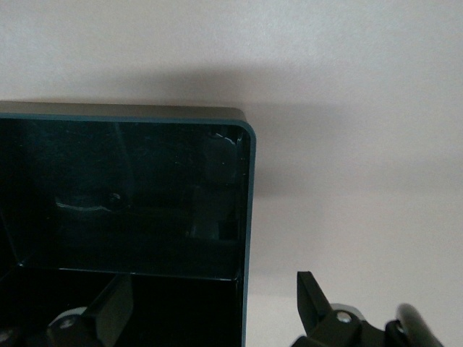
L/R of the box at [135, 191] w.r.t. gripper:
Left
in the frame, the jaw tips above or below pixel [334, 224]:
Below
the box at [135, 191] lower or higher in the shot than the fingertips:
Higher
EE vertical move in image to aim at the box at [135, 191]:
Up
